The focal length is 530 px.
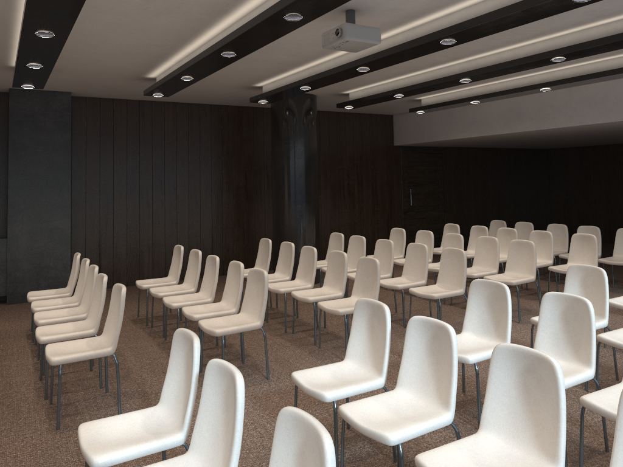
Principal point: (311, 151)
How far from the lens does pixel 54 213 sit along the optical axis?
806cm

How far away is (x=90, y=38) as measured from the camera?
530 cm

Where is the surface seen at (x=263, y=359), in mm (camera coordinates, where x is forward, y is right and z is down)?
(5068, -460, 1982)

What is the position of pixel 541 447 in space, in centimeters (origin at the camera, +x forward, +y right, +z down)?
(229, 99, 128)

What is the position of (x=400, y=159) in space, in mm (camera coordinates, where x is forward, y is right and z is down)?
(12081, 2019, 177)

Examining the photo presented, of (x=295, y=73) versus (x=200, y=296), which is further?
(x=295, y=73)

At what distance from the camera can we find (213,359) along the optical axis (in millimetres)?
2395

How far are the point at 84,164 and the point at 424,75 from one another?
5.56 m

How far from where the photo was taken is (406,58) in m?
5.47

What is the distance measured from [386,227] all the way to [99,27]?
8.21 metres

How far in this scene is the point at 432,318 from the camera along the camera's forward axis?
2.98m

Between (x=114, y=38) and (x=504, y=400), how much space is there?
15.2ft

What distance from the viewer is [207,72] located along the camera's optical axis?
19.4 ft

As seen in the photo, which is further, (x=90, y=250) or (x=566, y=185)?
(x=566, y=185)

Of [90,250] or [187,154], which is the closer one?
[90,250]

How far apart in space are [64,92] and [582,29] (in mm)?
7152

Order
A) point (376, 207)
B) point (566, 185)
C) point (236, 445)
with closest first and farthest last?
1. point (236, 445)
2. point (376, 207)
3. point (566, 185)

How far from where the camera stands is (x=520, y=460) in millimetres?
2306

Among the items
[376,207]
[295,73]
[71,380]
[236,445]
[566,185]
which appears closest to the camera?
[236,445]

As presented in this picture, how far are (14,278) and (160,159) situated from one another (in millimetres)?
2857

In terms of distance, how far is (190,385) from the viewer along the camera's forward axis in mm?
2630

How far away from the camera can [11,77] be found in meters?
7.11

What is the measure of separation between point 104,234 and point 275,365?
4990mm
